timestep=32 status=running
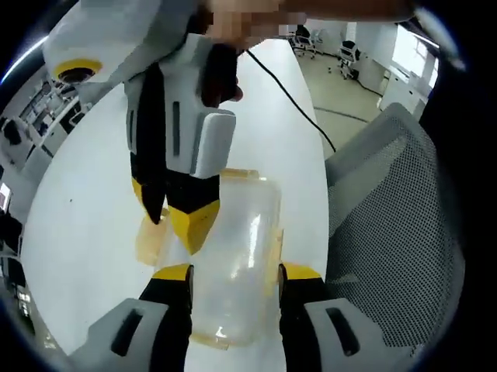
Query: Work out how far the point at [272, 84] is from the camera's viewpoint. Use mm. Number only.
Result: 443
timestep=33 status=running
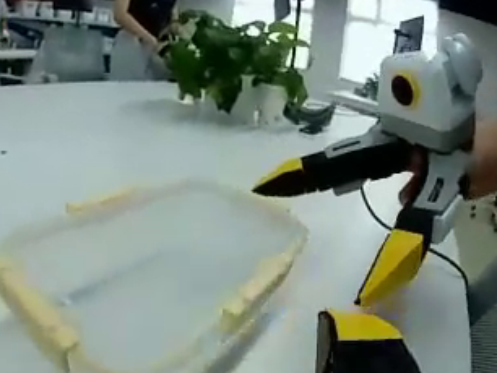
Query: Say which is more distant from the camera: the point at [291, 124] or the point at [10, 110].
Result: point at [291, 124]
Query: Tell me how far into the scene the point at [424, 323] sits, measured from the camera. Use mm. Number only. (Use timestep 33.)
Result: 251
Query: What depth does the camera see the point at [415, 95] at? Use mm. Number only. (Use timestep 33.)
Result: 224
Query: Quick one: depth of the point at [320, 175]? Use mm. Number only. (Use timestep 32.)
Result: 254
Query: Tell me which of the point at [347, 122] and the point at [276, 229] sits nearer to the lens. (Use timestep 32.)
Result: point at [276, 229]
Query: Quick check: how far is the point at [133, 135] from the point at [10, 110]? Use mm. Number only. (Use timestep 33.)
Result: 305
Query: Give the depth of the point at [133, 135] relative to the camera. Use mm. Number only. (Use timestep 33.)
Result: 566
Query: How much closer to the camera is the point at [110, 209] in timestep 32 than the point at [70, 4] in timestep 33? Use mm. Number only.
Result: 2858
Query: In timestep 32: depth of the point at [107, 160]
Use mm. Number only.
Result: 337
